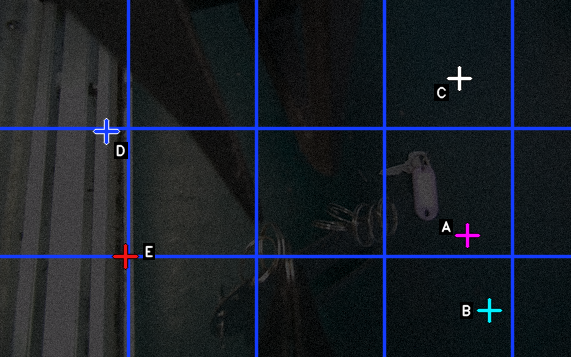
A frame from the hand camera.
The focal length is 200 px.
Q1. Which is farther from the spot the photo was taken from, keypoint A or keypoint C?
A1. keypoint C

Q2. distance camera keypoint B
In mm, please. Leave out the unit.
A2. 179

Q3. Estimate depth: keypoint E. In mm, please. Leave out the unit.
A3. 160

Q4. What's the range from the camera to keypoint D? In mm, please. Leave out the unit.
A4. 176

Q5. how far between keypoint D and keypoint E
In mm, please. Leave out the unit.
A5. 102

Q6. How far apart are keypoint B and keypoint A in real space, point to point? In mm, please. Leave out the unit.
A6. 61

